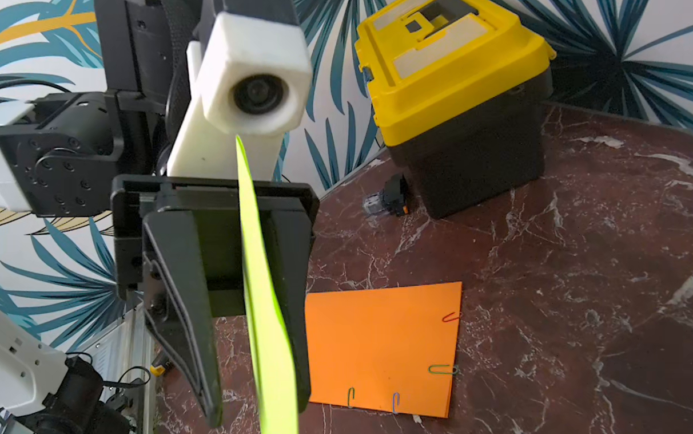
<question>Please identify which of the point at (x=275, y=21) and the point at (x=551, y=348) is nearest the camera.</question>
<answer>The point at (x=275, y=21).</answer>
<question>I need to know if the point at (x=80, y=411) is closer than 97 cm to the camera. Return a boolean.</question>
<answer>True</answer>
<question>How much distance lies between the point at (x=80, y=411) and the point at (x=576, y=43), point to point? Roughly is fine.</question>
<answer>Roughly 75 cm.</answer>
